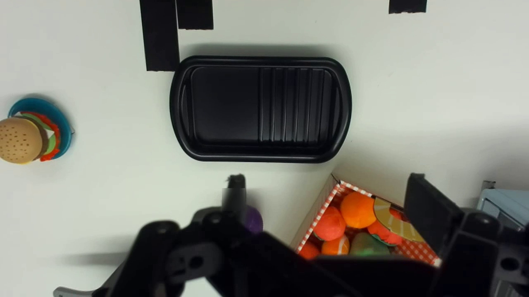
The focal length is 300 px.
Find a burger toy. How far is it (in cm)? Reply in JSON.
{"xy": [35, 130], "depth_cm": 42.9}
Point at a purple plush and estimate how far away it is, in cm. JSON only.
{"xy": [254, 219], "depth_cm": 46.1}
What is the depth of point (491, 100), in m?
0.448
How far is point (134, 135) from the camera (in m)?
0.478
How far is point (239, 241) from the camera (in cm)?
9.5
